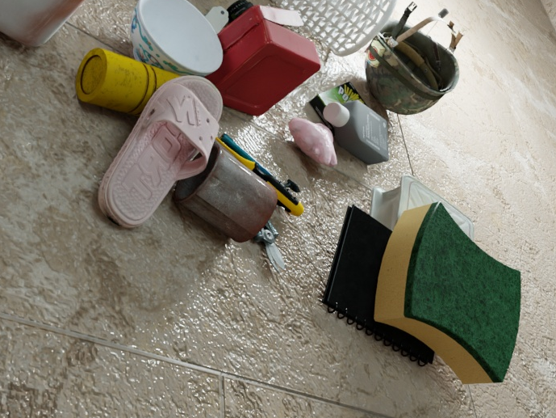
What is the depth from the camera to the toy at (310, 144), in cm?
123.4
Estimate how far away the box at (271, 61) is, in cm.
113.3
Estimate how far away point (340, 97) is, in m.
1.393
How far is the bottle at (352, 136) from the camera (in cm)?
132.2
